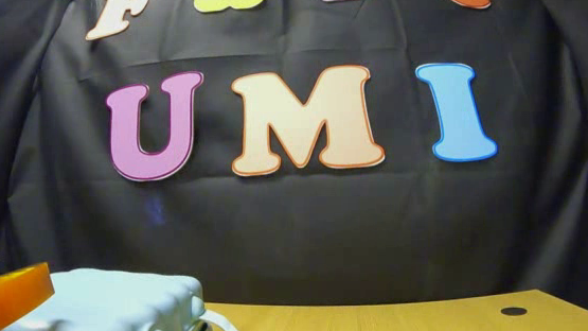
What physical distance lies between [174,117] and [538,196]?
1031 mm

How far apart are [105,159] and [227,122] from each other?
39.0 centimetres

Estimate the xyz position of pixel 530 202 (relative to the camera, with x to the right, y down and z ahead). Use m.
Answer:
(0.624, 0.081, 0.734)

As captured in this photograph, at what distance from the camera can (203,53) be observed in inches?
38.87

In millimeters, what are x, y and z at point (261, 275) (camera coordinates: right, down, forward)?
(-76, 291, 758)

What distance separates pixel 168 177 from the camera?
2.817 ft

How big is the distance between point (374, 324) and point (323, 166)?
1.403 feet

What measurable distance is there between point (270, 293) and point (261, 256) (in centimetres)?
10.4

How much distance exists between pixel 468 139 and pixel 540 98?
1.061 ft

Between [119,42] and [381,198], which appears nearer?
[381,198]

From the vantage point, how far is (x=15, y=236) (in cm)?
80.7

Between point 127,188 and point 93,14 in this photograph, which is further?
point 93,14

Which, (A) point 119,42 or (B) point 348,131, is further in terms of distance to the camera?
(A) point 119,42

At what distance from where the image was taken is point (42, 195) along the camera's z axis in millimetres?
845

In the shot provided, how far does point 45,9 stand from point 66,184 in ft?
3.086

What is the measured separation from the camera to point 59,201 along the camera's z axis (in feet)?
2.872

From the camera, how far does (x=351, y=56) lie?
91.9cm

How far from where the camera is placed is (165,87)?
3.128 ft

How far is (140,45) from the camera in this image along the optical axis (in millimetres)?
1023

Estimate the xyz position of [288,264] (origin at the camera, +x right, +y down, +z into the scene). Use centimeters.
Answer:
(-1.1, 25.9, 75.8)

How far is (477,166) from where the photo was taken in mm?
774
